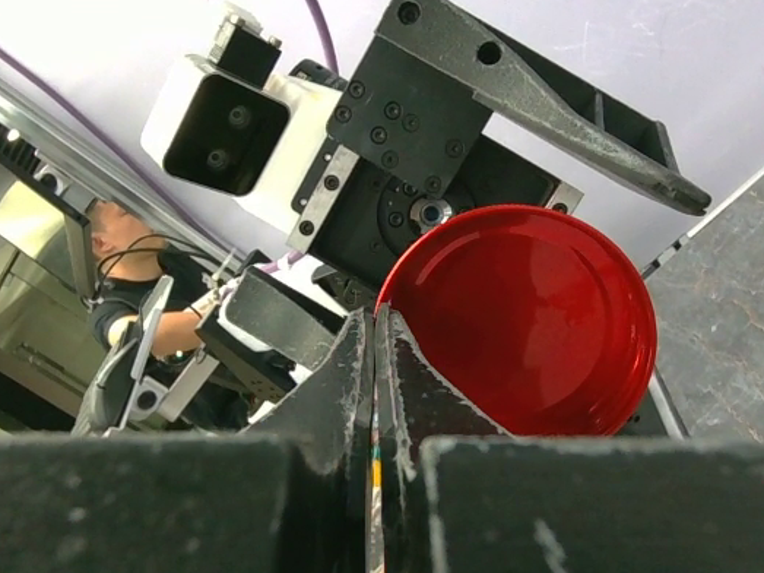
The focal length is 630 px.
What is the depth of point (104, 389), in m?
0.636
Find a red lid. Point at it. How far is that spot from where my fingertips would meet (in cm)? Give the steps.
Where the fingertips would meet: at (377, 323), depth ≈ 15.0 cm
Red lid: at (517, 294), depth ≈ 15.2 cm
Forward = object depth - fingertip depth = 15.2 - 15.0 = 0.2 cm
Right of the fingertips ≈ 3.4 cm
Down from the fingertips ≈ -0.7 cm
Distance = sqrt(forward^2 + right^2 + down^2) = sqrt(0.2^2 + 3.4^2 + (-0.7)^2) = 3.5 cm
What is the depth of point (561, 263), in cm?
14.9
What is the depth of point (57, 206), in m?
0.693
